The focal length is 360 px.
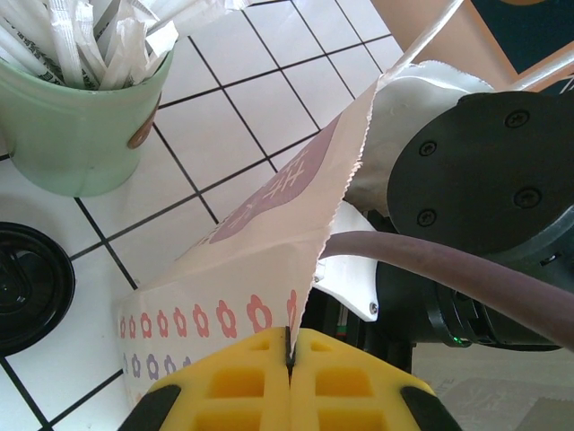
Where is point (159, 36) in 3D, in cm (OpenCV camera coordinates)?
(-5.2, -7.5, 14.5)

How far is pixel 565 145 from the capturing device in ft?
0.302

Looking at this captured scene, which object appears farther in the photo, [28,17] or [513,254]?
[28,17]

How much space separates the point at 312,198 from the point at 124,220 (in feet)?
0.874

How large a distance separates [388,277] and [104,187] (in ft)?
0.816

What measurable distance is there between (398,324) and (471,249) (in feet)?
0.344

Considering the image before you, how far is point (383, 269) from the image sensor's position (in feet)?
0.643

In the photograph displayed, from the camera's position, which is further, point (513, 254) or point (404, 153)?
point (404, 153)

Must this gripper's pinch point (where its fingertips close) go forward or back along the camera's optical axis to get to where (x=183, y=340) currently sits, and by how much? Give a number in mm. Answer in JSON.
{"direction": "forward", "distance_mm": 66}

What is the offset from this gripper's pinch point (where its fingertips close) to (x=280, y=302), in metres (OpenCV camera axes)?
(-0.003, -0.011, 0.004)

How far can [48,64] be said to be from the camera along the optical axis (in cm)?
18.1

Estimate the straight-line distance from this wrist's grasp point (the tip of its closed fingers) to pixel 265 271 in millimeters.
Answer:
23

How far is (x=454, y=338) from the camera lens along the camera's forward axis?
0.175 m

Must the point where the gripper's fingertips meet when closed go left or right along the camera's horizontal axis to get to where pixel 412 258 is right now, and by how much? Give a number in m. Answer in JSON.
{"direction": "right", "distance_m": 0.027}

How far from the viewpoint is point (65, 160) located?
0.249m

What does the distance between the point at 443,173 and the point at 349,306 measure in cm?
9.1

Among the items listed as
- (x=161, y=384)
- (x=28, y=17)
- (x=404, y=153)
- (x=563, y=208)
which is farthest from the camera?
(x=28, y=17)

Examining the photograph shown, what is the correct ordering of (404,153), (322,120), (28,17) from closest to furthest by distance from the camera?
1. (404,153)
2. (28,17)
3. (322,120)

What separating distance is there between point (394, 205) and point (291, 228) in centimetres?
4.2

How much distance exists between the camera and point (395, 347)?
20.6cm

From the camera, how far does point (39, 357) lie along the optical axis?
262 millimetres

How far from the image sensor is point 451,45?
640 millimetres

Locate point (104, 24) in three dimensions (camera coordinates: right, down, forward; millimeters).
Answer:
(-105, -112, 204)

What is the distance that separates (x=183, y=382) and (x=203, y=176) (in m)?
0.324

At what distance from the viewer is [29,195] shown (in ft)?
0.953

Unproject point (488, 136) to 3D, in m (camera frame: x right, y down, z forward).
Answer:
(0.062, -0.025, 0.108)

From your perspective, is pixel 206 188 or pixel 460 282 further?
pixel 206 188
